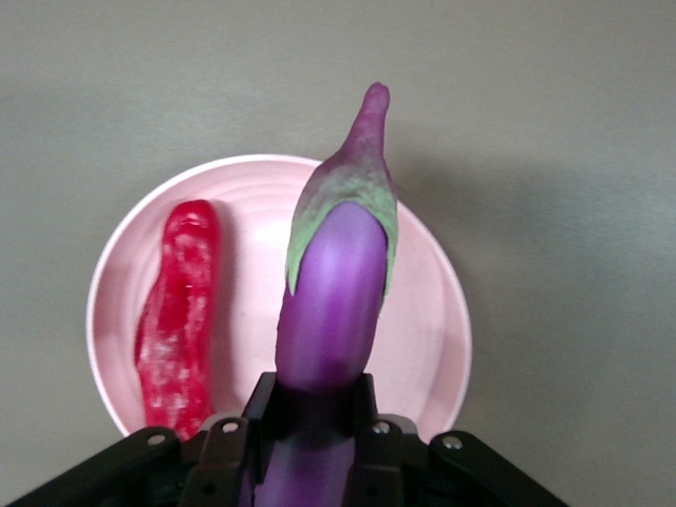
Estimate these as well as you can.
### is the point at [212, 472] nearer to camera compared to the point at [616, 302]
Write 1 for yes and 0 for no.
1

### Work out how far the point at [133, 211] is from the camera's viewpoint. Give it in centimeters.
Roughly 20.2cm.

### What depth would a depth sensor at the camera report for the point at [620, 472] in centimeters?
Roughly 23.9cm.

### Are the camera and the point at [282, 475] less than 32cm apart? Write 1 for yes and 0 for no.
1

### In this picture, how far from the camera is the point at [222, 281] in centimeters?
Roughly 22.8cm.

